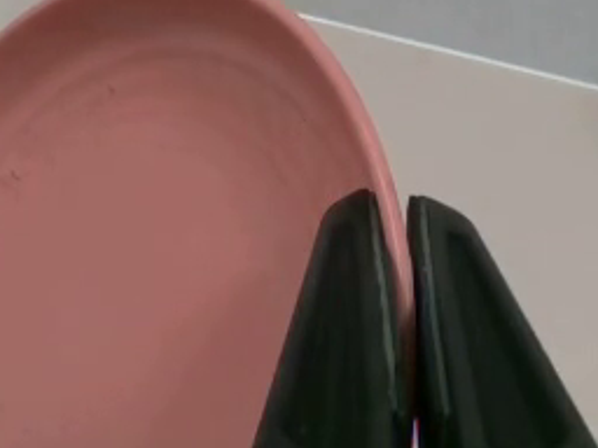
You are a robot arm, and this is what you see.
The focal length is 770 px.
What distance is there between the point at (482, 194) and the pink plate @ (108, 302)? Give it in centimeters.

42.7 centimeters.

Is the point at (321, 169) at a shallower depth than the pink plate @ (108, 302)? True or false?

True.

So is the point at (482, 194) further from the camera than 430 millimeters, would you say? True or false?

True.

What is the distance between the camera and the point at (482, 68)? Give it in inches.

26.6 inches.

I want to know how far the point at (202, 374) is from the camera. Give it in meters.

0.152 meters.

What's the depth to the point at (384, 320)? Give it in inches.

3.7 inches.

